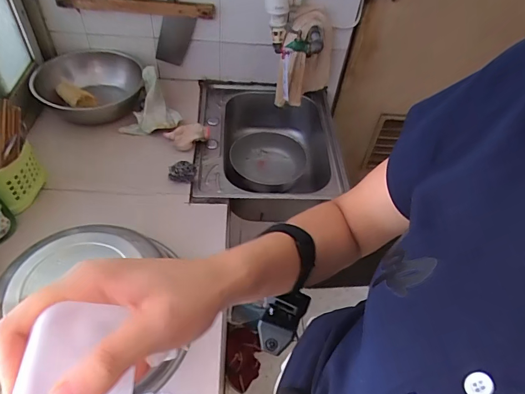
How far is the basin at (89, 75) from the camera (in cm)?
116.9
